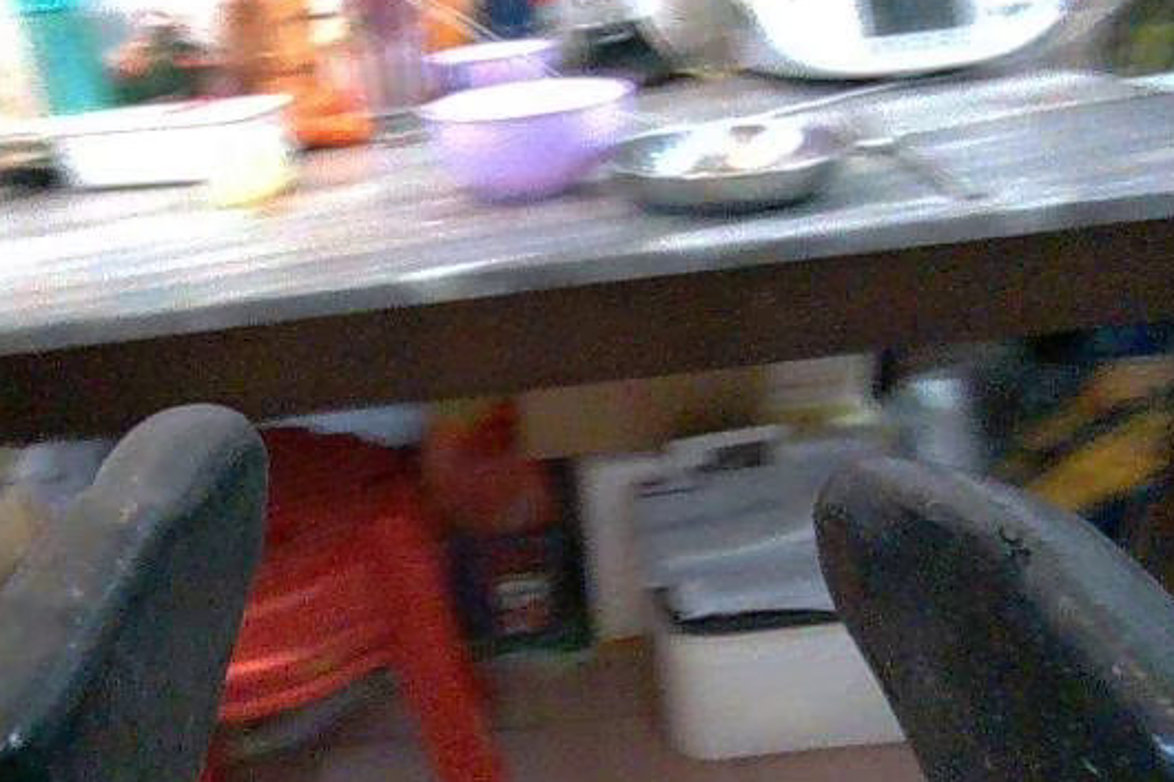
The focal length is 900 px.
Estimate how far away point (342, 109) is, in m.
0.873
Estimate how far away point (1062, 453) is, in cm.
95.9
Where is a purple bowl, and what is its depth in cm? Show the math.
Pixel: (515, 138)
Opposite edges: (436, 149), (623, 130)
Apparent size = sqrt((623 - 436)**2 + (149 - 130)**2) = 188 px
Real size ~ 12.6 cm
Distance = focal length * real size / apparent size = 900 * 12.6 / 188 = 60.3 cm
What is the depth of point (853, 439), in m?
1.077
